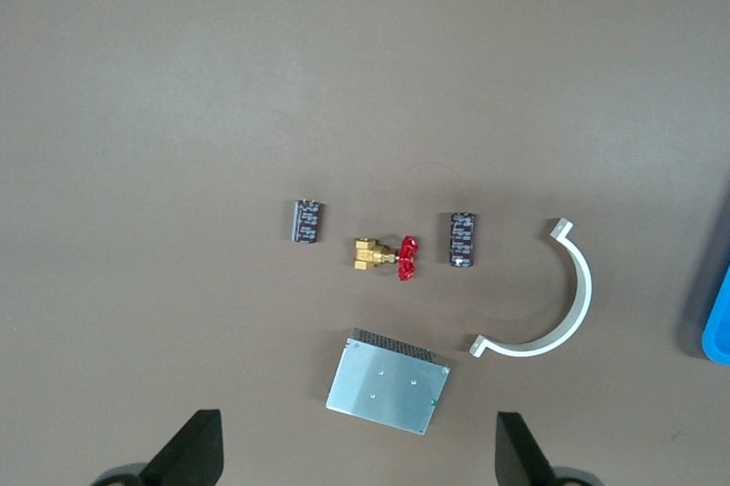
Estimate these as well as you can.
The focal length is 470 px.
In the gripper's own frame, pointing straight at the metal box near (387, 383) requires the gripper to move down.
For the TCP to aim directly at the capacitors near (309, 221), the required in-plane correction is 81mm left and 76mm up.
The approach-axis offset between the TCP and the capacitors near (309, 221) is 377mm.
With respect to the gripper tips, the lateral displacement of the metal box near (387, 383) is 9mm right.
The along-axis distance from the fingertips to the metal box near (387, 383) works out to 396mm.
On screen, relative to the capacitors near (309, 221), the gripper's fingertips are lower.
